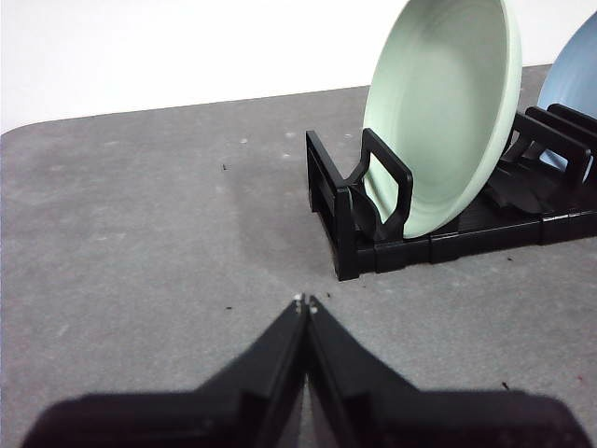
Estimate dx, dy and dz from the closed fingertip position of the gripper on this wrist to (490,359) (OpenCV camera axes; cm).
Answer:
(10.9, 5.3, 11.8)

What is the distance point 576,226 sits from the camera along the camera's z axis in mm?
335

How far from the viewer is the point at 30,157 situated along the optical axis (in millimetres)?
548

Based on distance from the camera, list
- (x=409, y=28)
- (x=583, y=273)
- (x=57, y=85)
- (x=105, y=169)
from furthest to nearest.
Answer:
(x=57, y=85) > (x=105, y=169) > (x=409, y=28) > (x=583, y=273)

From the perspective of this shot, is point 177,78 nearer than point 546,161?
No

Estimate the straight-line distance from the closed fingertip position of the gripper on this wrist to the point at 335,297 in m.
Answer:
0.172

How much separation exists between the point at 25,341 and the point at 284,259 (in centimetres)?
18.5

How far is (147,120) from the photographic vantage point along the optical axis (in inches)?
25.34

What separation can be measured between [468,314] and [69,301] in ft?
0.927

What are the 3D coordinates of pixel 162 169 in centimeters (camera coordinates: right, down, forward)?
(-16.6, -6.4, 49.4)

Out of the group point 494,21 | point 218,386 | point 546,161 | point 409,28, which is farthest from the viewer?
point 546,161

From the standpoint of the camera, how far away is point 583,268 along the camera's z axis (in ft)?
1.025

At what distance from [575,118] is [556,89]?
64mm

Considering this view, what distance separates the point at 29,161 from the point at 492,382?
22.48 inches

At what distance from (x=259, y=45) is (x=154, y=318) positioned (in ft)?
1.714

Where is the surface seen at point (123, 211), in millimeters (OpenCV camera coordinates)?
(-179, -13, 418)

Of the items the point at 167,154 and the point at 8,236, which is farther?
the point at 167,154

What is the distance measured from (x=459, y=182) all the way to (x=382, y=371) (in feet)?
0.753

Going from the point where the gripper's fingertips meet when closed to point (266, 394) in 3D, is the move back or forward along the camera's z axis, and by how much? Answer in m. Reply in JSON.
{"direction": "back", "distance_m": 0.057}

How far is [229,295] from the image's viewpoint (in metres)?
0.309

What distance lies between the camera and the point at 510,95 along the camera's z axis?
237 millimetres

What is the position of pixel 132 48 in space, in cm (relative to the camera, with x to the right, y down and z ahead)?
(-26.3, -26.9, 64.9)

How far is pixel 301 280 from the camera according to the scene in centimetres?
31.9

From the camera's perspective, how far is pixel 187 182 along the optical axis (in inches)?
18.23

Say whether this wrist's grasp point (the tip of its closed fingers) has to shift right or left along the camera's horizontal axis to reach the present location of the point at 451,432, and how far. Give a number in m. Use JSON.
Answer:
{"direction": "right", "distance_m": 0.018}

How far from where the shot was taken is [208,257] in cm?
34.9

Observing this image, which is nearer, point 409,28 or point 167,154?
point 409,28
